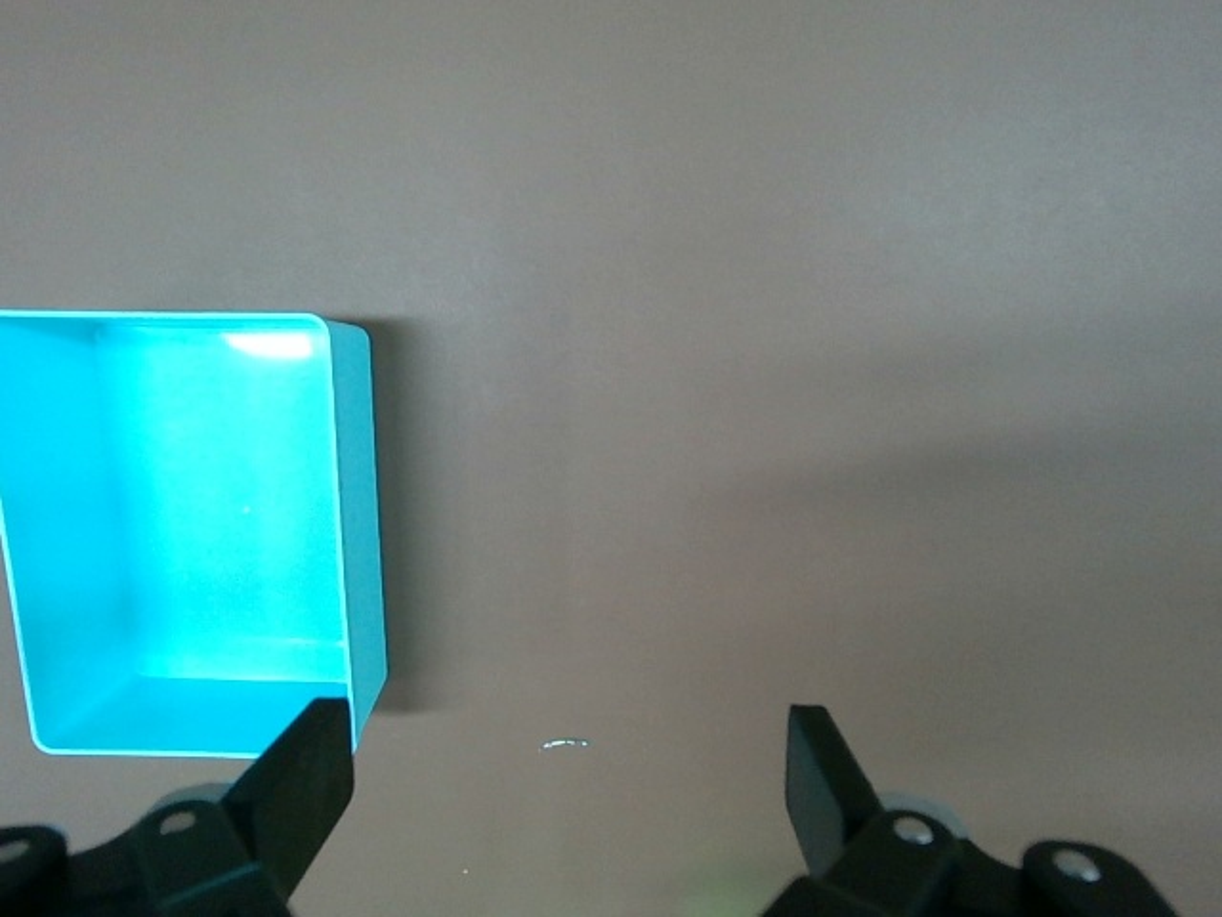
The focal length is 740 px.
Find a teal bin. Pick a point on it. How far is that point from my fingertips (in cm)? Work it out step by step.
Where the fingertips would meet: pixel (570, 746), depth ~ 16.4 cm
Teal bin: pixel (193, 568), depth ~ 61.8 cm
Forward = object depth - fingertip depth = 61.8 - 16.4 = 45.4 cm
Right of the fingertips ~ -34.6 cm
Down from the fingertips ~ 2.3 cm
Straight-line distance = sqrt(forward**2 + right**2 + down**2) = sqrt(45.4**2 + (-34.6)**2 + 2.3**2) = 57.1 cm
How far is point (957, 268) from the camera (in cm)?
55.4
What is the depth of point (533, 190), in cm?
54.9
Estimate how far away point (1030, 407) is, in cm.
57.4
